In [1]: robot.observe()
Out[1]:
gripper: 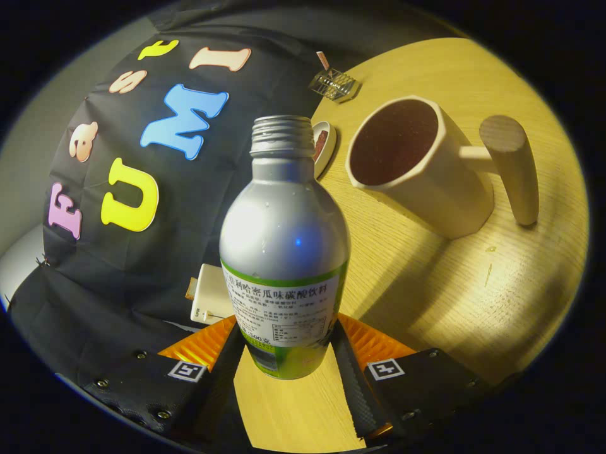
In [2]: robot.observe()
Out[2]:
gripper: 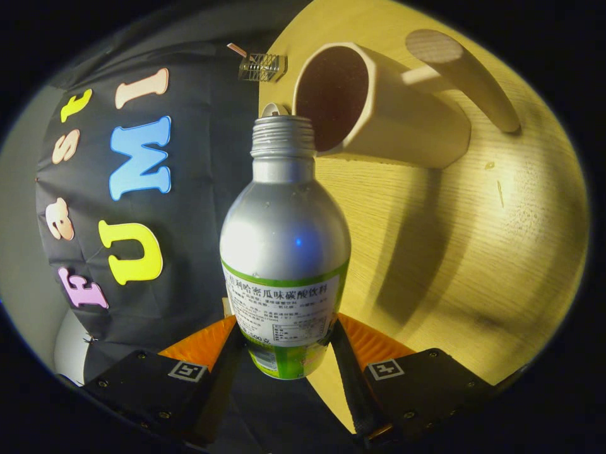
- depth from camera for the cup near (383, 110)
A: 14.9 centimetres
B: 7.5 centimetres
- B
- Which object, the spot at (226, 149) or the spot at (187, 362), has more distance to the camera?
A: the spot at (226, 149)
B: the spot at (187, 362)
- A
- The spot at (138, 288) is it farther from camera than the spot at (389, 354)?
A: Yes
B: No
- A
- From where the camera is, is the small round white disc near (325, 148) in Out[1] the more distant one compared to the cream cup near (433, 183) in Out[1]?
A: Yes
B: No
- A
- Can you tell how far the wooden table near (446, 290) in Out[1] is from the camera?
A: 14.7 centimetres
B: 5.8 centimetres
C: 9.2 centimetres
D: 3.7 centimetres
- A
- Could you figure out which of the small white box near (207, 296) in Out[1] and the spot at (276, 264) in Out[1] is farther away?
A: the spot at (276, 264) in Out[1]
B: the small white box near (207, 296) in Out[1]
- B
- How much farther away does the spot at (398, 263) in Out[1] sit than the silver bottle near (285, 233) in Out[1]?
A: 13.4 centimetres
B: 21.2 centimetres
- A
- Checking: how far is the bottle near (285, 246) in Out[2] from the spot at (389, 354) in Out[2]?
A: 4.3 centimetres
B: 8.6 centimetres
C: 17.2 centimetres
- B
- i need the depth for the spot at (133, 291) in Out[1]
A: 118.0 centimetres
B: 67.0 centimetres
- B
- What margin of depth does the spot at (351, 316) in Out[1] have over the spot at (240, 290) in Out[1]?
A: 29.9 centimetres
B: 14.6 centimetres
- B
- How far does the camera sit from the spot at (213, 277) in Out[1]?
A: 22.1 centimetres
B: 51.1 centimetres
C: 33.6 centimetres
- B
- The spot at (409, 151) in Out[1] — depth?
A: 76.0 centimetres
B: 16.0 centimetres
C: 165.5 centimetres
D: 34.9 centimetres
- B
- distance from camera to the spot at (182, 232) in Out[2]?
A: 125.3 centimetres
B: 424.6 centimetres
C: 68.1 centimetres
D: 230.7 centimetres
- C
